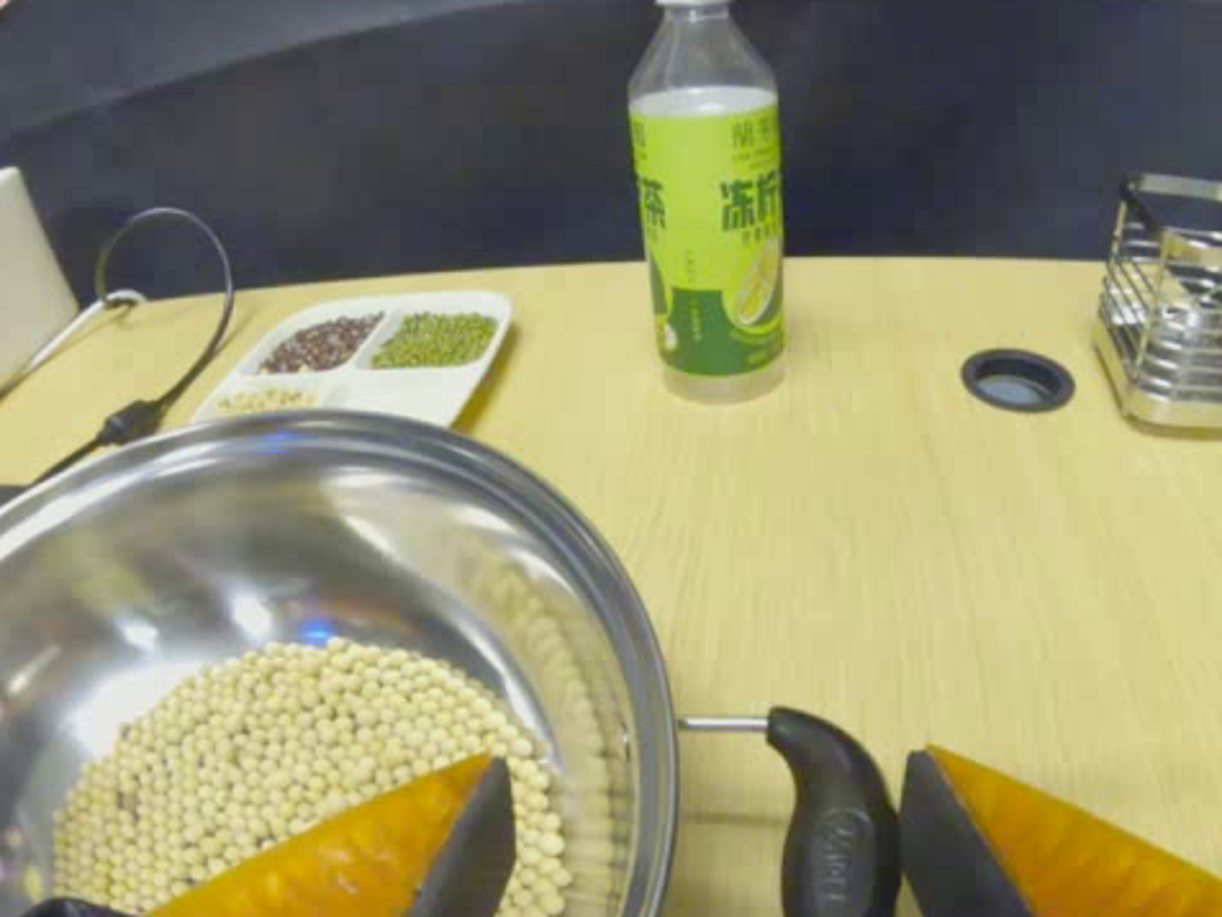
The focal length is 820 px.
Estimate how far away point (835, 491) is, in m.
0.32
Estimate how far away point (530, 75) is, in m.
0.55
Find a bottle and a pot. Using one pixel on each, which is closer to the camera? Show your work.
Bottle: pixel (704, 91), depth ≈ 29.5 cm
Pot: pixel (247, 532), depth ≈ 24.9 cm
Depths: 24.9 < 29.5
Answer: pot
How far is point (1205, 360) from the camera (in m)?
0.31
